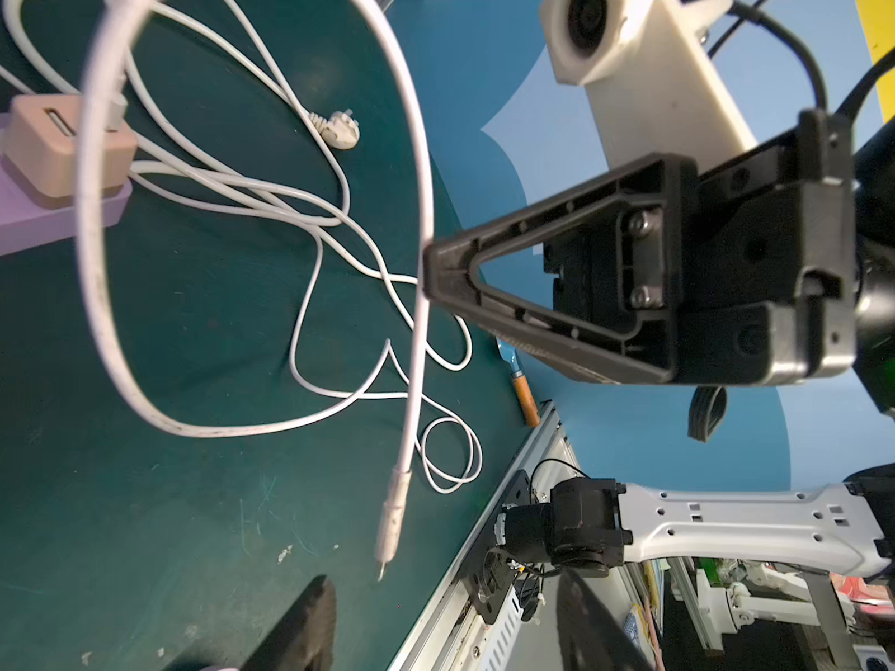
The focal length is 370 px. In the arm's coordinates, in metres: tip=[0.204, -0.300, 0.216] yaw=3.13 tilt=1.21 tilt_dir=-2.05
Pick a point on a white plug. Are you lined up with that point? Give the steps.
White plug: at (340, 131)
Spot straight below the gripper: (167, 589)
Offset right in the picture ≈ 0.022 m
Offset up in the picture ≈ 0.406 m
Picture right, in the arm's axes = (cos(yaw), sin(yaw)) = (cos(3.13), sin(3.13)) = (-1.000, 0.012)
Picture up, in the arm's axes = (-sin(yaw), cos(yaw)) = (-0.012, -1.000)
Move = offset right × picture right + offset up × picture up = 0.022 × (-1.000, 0.012) + 0.406 × (-0.012, -1.000) = (-0.027, -0.406) m
Goal = tip + move = (0.204, -0.300) + (-0.027, -0.406) = (0.177, -0.706) m
Length of the move = √((-0.027)² + (-0.406)²) = 0.407 m
Lined up (within 0.02 m)? 0.407 ≥ 0.02, so no
